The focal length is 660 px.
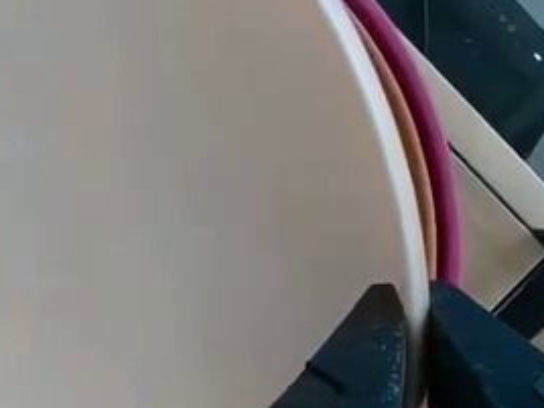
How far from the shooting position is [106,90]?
5.39 inches

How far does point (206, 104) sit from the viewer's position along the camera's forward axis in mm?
126

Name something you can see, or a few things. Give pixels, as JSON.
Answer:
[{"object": "magenta plate", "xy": [433, 161]}]

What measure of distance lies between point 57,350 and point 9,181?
3.9 centimetres

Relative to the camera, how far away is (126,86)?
0.134 m

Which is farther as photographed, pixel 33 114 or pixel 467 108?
pixel 467 108

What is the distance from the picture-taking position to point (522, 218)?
0.331m

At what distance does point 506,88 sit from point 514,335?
0.655 meters

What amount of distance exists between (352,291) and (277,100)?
3.6cm

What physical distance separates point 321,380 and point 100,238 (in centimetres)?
8.8

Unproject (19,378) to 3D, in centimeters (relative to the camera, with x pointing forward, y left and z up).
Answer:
(15.9, 5.7, -4.0)

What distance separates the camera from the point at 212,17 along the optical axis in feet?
0.390

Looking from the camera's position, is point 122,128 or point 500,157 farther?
point 500,157

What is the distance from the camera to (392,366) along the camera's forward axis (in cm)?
7.4

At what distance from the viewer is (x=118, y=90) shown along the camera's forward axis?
5.33 inches

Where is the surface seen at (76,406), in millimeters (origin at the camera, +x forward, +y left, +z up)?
(154, 44, -46)

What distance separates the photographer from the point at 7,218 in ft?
0.507

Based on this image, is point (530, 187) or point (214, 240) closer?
point (214, 240)
